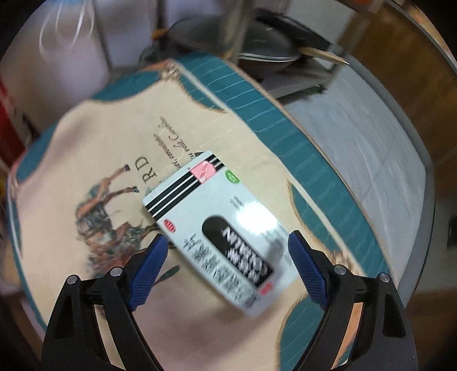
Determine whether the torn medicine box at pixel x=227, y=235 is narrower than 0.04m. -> No.
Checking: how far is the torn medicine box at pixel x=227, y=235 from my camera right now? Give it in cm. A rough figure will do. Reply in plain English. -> Relative to the camera, the torn medicine box at pixel x=227, y=235 sits at a depth of 12cm.
